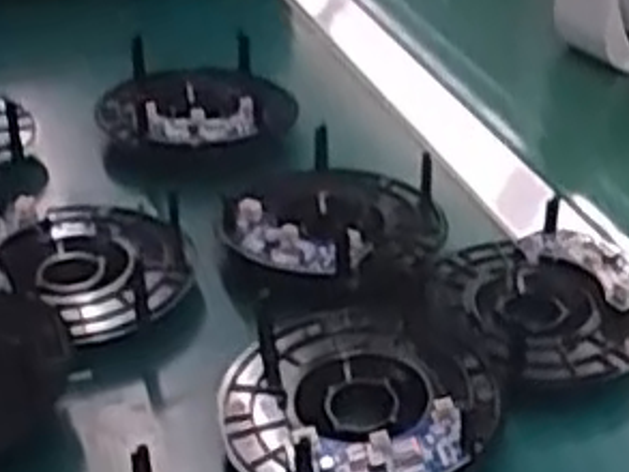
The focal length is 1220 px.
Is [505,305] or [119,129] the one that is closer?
[505,305]

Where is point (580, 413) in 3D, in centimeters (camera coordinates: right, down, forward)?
(10.1, 6.7, 45.2)

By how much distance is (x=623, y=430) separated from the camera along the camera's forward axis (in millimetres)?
458

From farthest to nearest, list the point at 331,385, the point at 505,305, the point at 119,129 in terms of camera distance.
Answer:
the point at 119,129, the point at 505,305, the point at 331,385

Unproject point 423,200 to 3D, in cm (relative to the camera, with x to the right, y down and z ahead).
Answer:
(5.2, -1.7, 57.6)

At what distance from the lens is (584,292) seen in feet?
1.663

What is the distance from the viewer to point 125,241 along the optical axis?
0.527m

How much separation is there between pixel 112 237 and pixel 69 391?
8.4cm

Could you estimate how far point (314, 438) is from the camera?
406 mm

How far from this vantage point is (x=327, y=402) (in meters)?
0.447

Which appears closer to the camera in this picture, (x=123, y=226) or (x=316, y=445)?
(x=316, y=445)

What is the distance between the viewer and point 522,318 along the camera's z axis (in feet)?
1.595

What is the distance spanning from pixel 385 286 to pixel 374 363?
59 mm

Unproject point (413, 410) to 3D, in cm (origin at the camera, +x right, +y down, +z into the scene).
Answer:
(3.6, 6.4, 44.4)

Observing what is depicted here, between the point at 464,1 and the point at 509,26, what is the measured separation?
9.2cm

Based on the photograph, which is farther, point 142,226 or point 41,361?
point 142,226

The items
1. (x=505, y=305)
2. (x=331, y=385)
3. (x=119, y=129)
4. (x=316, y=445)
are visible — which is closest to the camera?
(x=316, y=445)

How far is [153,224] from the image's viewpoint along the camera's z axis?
0.551m

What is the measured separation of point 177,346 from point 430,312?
0.105 metres

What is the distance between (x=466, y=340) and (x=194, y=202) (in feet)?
0.527

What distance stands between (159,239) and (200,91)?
0.506 feet

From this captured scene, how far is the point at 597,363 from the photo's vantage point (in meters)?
0.472

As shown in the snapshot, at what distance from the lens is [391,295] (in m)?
0.504
